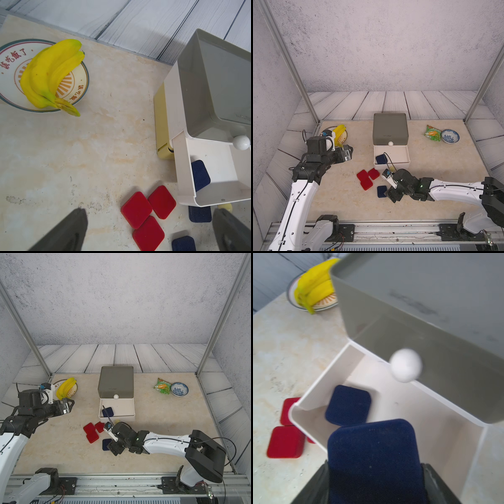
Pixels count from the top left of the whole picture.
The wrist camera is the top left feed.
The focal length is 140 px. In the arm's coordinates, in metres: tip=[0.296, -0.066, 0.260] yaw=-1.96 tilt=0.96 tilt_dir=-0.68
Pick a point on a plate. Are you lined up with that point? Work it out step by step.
Plate: at (3, 87)
Where the gripper would land if lowered vertically: (103, 205)
Gap right in the image ≈ -0.237 m
Gap up in the image ≈ 0.219 m
Image right, in the arm's axes = (cos(yaw), sin(yaw)) = (cos(-1.96), sin(-1.96)) = (-0.379, -0.925)
Image up, in the arm's axes = (-sin(yaw), cos(yaw)) = (0.925, -0.379)
Move = gap right × image right + gap up × image up = -0.237 × (-0.379, -0.925) + 0.219 × (0.925, -0.379) = (0.292, 0.136) m
Goal = tip + move = (0.296, -0.066) + (0.292, 0.136) = (0.588, 0.070) m
Distance to move = √(0.292² + 0.136²) = 0.322 m
Lined up (within 0.02 m)? 0.322 ≥ 0.02, so no
